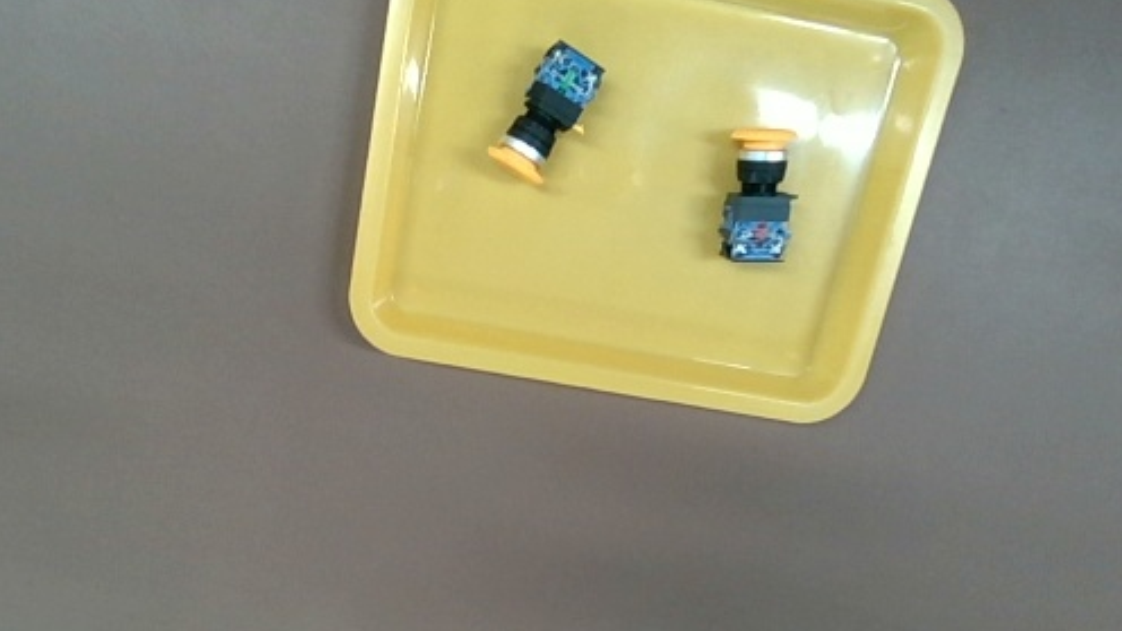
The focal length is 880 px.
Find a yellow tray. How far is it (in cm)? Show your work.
Position in the image: (387, 173)
Opposite edges: (374, 114), (911, 217)
Size in the image = √((911 − 374)² + (217 − 114)²) = 547 px
Actual size ≈ 33.6 cm
Depth = focal length × actual size ÷ size in the image = 880 × 33.6 ÷ 547 = 54.1 cm
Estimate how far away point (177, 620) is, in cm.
63.4
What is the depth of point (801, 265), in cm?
57.0
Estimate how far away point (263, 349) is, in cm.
57.9
